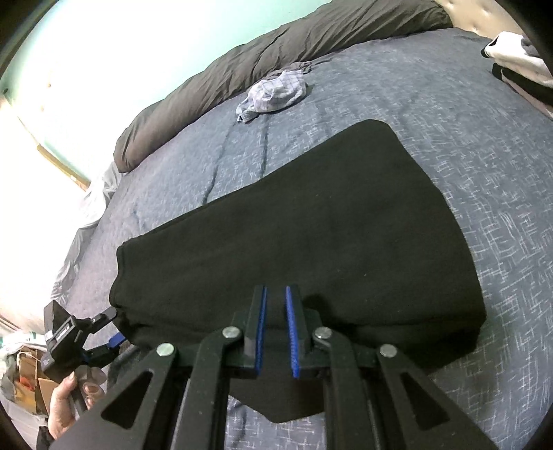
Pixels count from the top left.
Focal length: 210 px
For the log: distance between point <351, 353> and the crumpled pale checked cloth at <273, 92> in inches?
18.4 inches.
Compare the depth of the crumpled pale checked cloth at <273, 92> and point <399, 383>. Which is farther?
The crumpled pale checked cloth at <273, 92>.
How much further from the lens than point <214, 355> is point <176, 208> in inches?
12.6 inches.
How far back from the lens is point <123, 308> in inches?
9.5 inches.
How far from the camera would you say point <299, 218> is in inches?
7.1 inches.
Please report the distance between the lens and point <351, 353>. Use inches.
2.7 inches.
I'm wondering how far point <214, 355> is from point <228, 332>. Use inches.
0.6 inches.
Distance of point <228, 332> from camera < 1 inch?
No.
